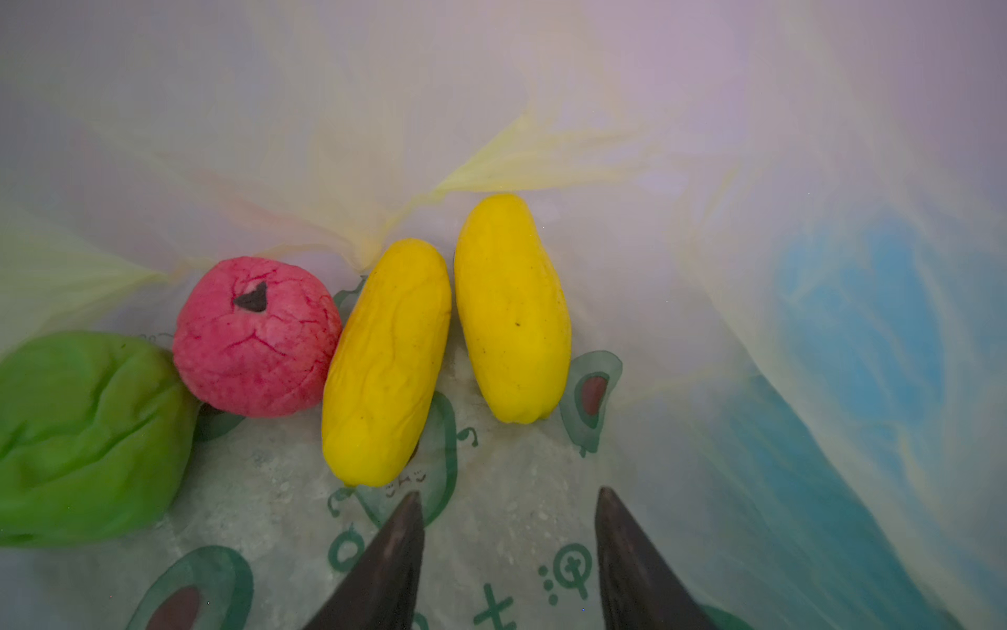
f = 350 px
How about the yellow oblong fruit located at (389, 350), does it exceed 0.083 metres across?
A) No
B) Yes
A) No
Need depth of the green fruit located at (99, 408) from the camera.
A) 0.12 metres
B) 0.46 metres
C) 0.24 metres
A) 0.12 metres
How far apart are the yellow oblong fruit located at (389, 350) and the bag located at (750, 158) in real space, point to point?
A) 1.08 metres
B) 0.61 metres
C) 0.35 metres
C) 0.35 metres
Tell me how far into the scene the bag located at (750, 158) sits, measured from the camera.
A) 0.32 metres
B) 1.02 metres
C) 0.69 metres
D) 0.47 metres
A) 0.32 metres
